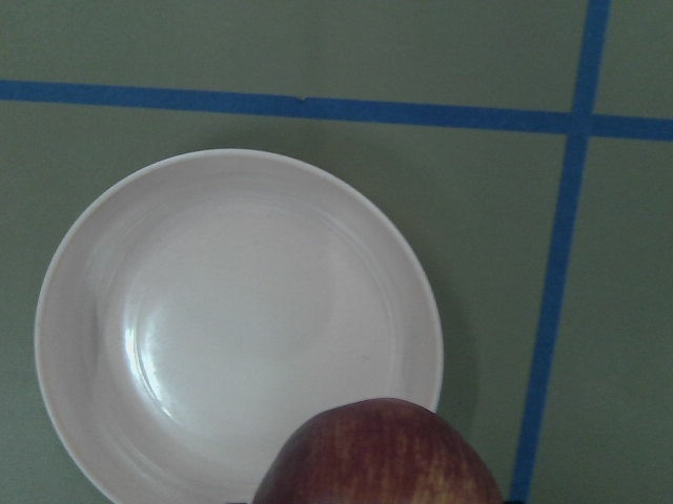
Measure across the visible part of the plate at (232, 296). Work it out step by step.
Physical size ≈ 20.8 cm
Edge pixels: (48, 409), (399, 232)
Size in pixels = √((399 − 48)² + (409 − 232)²) = 393 px
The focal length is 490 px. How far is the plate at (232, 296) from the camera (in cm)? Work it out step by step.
Depth = focal length × physical size / size in pixels = 490 × 20.8 / 393 = 25.9 cm
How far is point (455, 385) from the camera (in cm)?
26.5
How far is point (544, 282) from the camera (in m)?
0.253
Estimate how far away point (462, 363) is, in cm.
26.3
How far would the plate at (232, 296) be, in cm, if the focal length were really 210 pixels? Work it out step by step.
Depth = focal length × physical size / size in pixels = 210 × 20.8 / 393 = 11.1 cm
